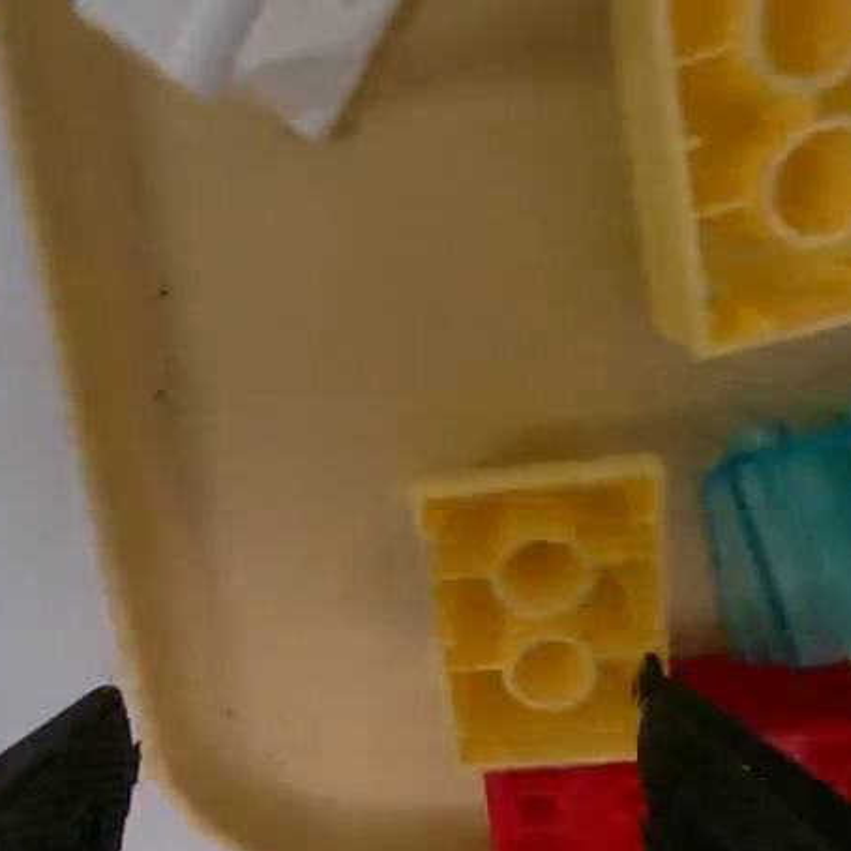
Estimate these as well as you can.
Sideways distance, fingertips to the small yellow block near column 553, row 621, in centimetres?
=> 2.4 centimeters to the right
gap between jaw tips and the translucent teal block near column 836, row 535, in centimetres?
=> 7.0 centimeters
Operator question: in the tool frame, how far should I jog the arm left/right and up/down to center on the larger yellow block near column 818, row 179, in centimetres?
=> 4.8 centimeters to the right, then 6.5 centimeters up
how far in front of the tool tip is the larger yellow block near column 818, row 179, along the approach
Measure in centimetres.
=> 1.6 centimeters
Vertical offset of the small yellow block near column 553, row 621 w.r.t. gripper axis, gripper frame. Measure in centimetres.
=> 0.5 centimeters up
